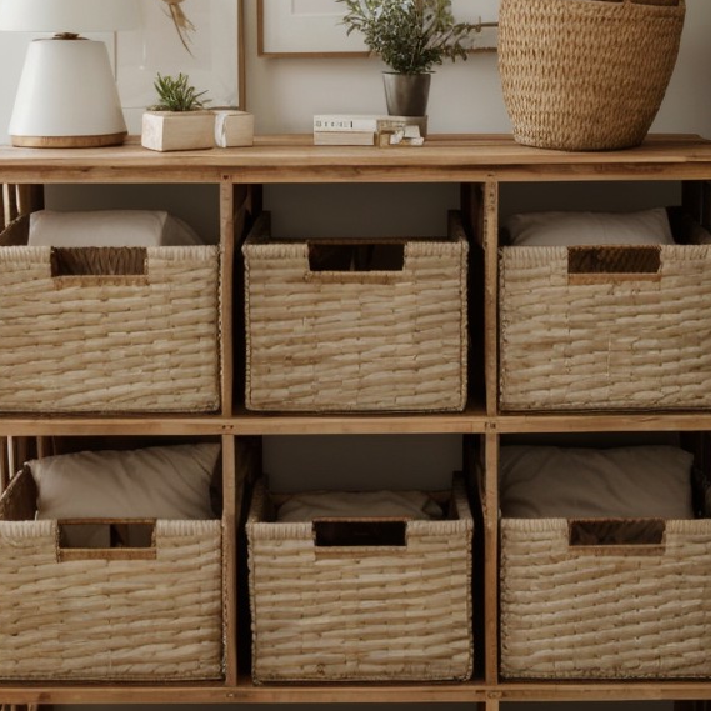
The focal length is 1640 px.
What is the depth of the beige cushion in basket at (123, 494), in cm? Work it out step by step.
Edge pixels: (36, 503), (216, 488)
Real size ≈ 33.7 cm
Apparent size = √((216 - 36)² + (503 - 488)²) = 181 px
Distance from the camera = focal length · real size / apparent size = 1640 · 33.7 / 181 = 305.3 cm
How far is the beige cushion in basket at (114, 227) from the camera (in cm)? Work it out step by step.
Edge pixels: (28, 229), (192, 229)
Real size ≈ 29.7 cm
Apparent size = 192 - 28 = 164 px
Distance from the camera = focal length · real size / apparent size = 1640 · 29.7 / 164 = 297.0 cm
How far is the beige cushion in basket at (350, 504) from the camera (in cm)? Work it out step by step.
Edge pixels: (278, 507), (441, 505)
Real size ≈ 31.5 cm
Apparent size = √((441 - 278)² + (507 - 505)²) = 163 px
Distance from the camera = focal length · real size / apparent size = 1640 · 31.5 / 163 = 316.9 cm
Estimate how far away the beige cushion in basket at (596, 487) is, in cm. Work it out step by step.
Edge pixels: (499, 482), (692, 484)
Real size ≈ 36.5 cm
Apparent size = √((692 - 499)² + (484 - 482)²) = 193 px
Distance from the camera = focal length · real size / apparent size = 1640 · 36.5 / 193 = 310.2 cm
